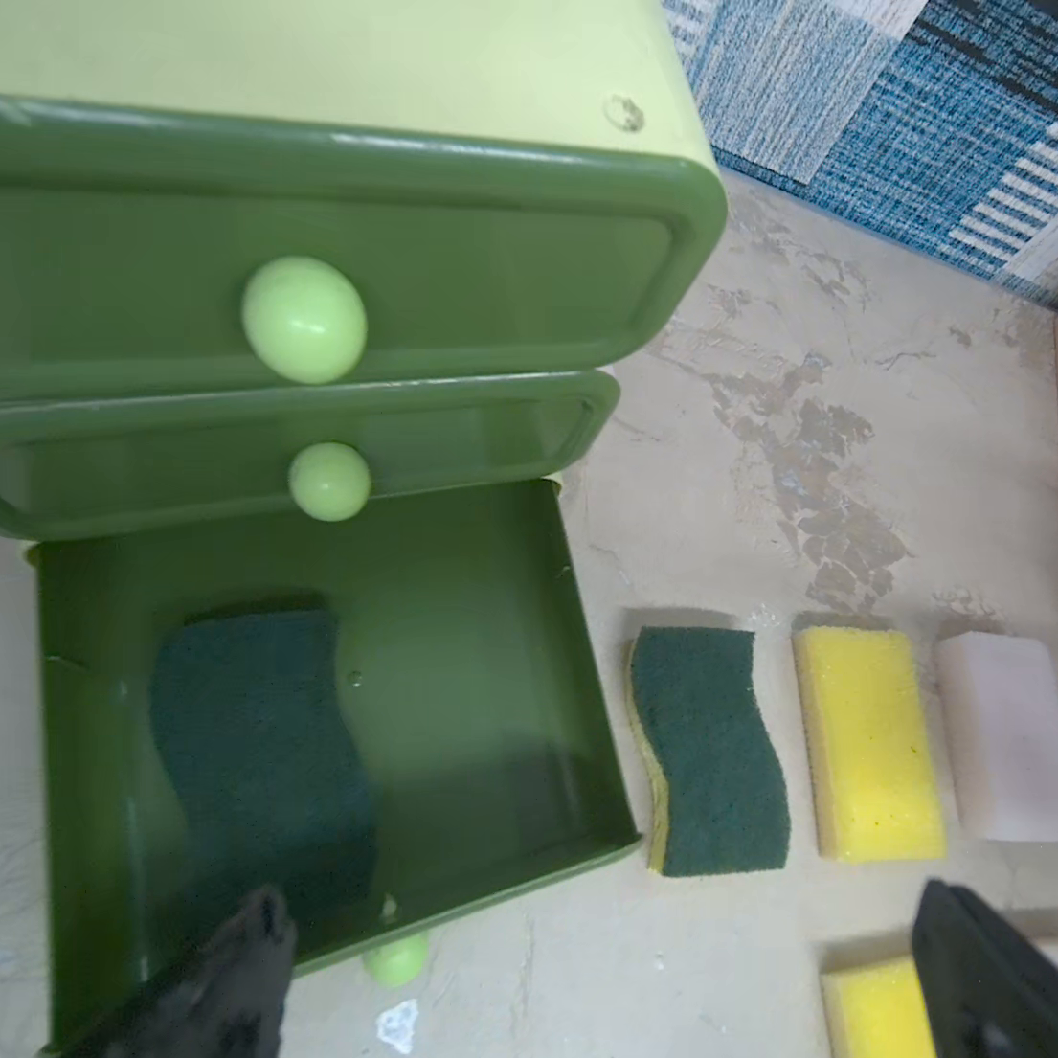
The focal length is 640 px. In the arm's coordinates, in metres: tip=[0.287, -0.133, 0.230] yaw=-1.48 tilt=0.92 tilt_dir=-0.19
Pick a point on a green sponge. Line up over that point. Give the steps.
Green sponge: at (262, 735)
Spot straight below the gripper: (444, 876)
Error right in the image ≈ -0.078 m
Error up in the image ≈ 0.049 m
Image right, in the arm's axes = (cos(yaw), sin(yaw)) = (cos(-1.48), sin(-1.48)) = (0.091, -0.996)
Image up, in the arm's axes = (-sin(yaw), cos(yaw)) = (0.996, 0.091)
Move = error right × image right + error up × image up = -0.078 × (0.091, -0.996) + 0.049 × (0.996, 0.091) = (0.042, 0.082) m
Goal = tip + move = (0.287, -0.133) + (0.042, 0.082) = (0.329, -0.051) m
Length of the move = √(0.042² + 0.082²) = 0.092 m
Lined up to begin with (within 0.02 m)? 0.092 ≥ 0.02, so no
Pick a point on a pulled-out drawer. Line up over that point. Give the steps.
Pulled-out drawer: at (480, 639)
Spot straight below the gripper: (444, 876)
Error right in the image ≈ 0.006 m
Error up in the image ≈ 0.098 m
Image right, in the arm's axes = (cos(yaw), sin(yaw)) = (cos(-1.48), sin(-1.48)) = (0.091, -0.996)
Image up, in the arm's axes = (-sin(yaw), cos(yaw)) = (0.996, 0.091)
Move = error right × image right + error up × image up = 0.006 × (0.091, -0.996) + 0.098 × (0.996, 0.091) = (0.098, 0.003) m
Goal = tip + move = (0.287, -0.133) + (0.098, 0.003) = (0.385, -0.130) m
Length of the move = √(0.098² + 0.003²) = 0.098 m
Lined up to begin with (within 0.02 m)? 0.098 ≥ 0.02, so no
